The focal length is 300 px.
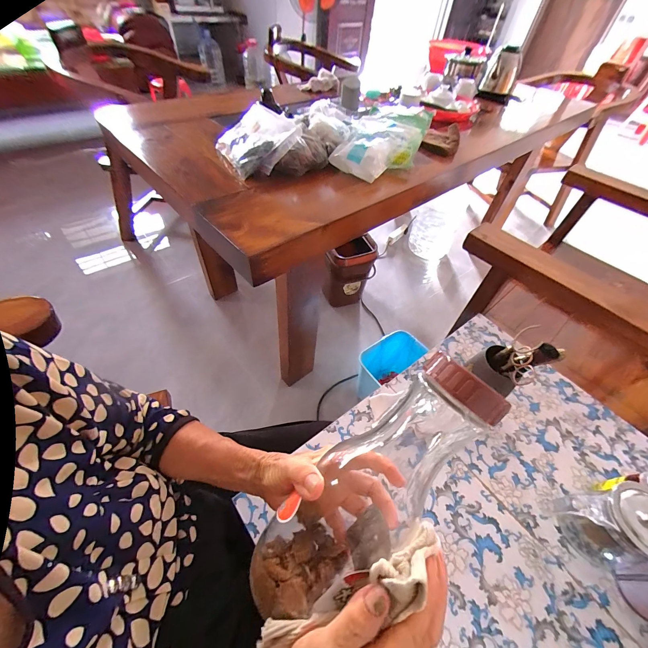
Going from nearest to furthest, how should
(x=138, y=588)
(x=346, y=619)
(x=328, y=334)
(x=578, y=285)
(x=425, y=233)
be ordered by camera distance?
(x=346, y=619) → (x=138, y=588) → (x=578, y=285) → (x=328, y=334) → (x=425, y=233)

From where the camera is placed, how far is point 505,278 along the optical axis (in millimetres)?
709

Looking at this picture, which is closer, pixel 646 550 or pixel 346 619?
pixel 346 619

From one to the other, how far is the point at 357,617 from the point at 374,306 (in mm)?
1263

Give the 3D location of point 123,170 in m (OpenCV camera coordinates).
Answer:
(-0.858, -0.655, 1.275)

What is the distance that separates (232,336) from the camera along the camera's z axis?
4.510 ft

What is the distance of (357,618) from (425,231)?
5.554 feet

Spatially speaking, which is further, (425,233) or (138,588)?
(425,233)

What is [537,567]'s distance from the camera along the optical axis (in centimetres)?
37.8

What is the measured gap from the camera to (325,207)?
2.233 ft

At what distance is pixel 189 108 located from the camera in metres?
0.859

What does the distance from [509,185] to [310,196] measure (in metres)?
1.296

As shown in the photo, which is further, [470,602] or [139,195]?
[139,195]

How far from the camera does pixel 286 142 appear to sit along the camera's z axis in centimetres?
60.5

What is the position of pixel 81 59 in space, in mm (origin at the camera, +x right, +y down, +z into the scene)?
(-928, -1009, 1139)

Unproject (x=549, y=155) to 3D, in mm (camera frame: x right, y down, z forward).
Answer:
(1404, -1047, 1857)

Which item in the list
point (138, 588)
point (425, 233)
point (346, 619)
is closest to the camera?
point (346, 619)

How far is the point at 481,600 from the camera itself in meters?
0.353

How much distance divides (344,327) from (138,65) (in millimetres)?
2129

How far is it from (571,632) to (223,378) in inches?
47.96

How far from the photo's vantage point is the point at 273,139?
61.0 cm

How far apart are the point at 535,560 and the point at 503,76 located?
1.593 m

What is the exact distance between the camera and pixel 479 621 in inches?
13.46
